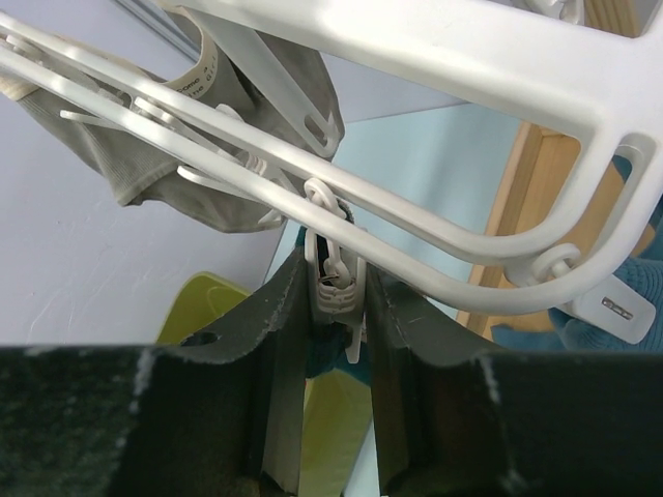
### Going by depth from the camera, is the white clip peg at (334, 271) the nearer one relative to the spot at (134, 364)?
No.

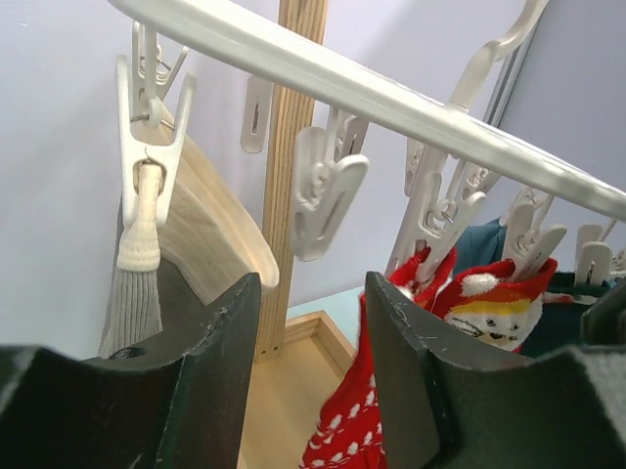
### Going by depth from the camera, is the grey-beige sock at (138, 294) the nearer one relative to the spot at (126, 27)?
Yes.

